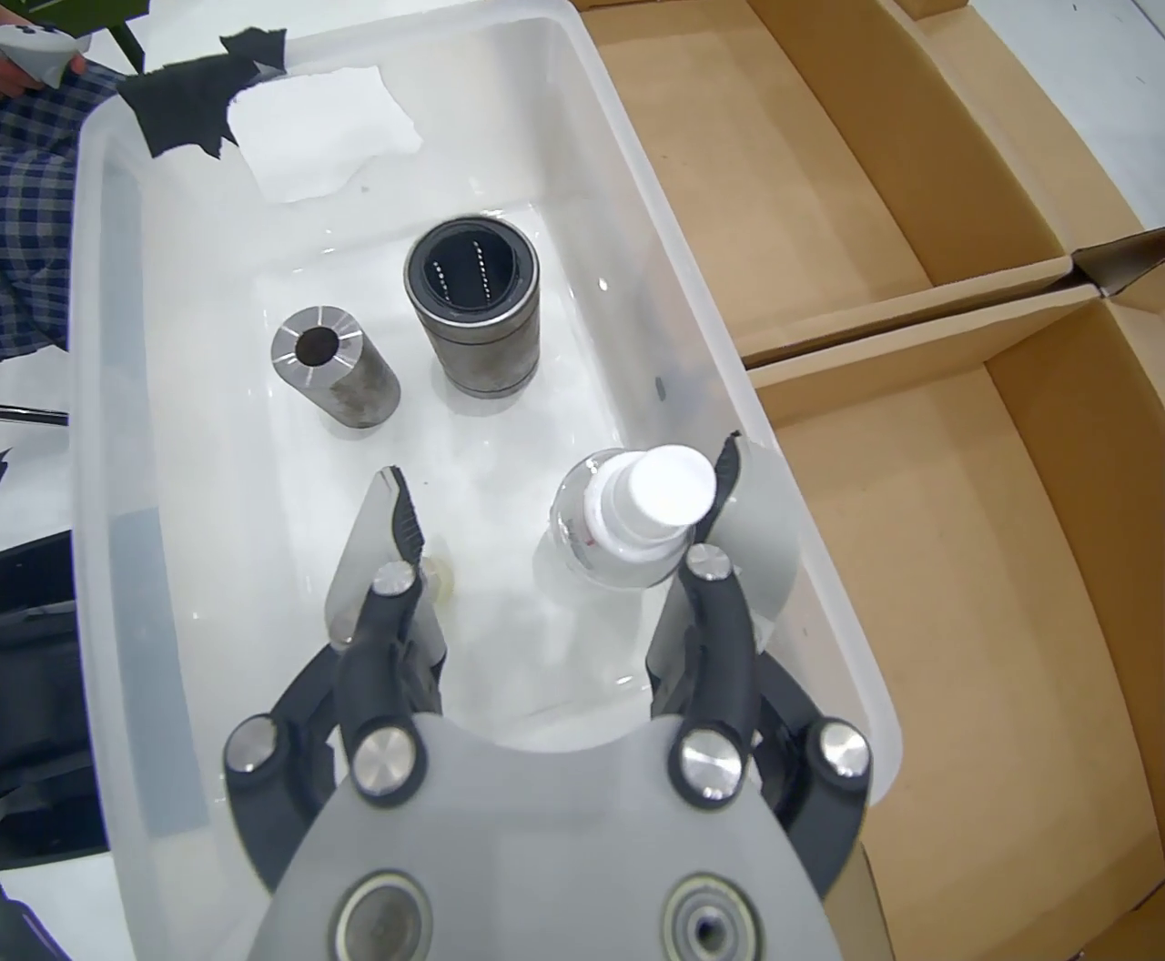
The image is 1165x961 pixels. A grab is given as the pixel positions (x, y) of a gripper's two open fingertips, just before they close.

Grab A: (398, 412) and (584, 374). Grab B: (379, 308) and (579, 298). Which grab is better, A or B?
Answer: B

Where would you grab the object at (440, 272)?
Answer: [[398, 329], [562, 296]]

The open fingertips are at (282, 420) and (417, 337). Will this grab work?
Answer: No

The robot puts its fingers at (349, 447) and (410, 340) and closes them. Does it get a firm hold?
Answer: No

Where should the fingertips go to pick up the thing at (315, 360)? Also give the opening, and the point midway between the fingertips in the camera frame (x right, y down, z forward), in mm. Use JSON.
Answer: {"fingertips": [[344, 460], [347, 302]], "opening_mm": 82, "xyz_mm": [-104, -41, 205]}

